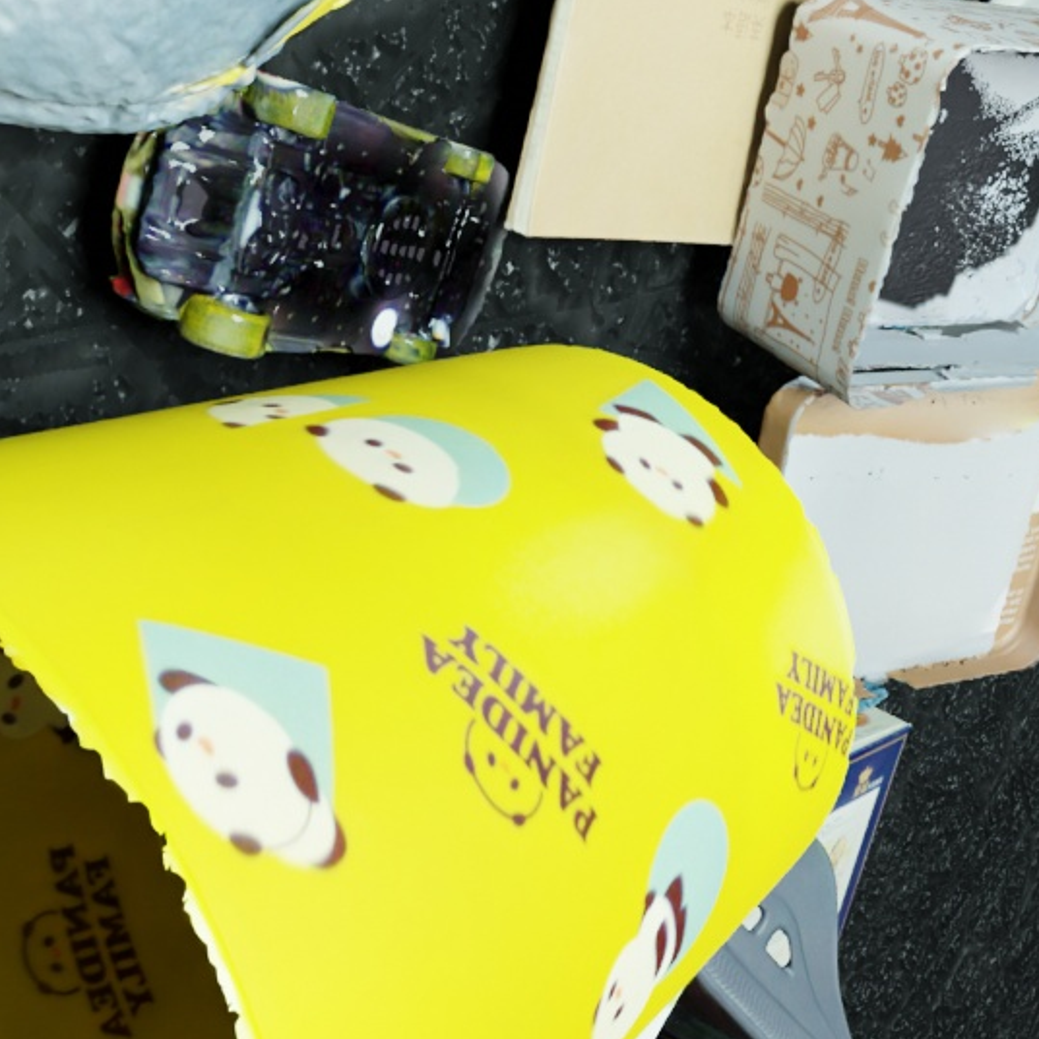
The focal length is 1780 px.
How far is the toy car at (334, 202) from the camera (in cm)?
49.1
